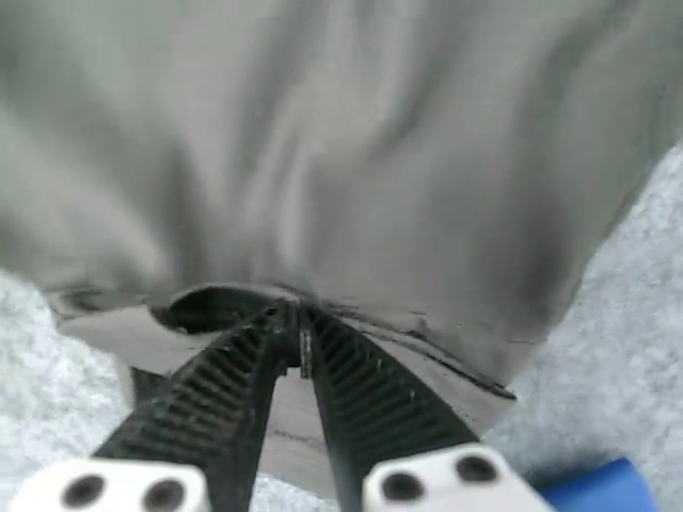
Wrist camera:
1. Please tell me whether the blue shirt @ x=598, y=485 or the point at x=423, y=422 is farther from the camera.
the blue shirt @ x=598, y=485
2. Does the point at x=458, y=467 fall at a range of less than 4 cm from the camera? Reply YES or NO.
NO
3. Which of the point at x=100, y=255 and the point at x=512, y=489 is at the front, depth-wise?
the point at x=512, y=489
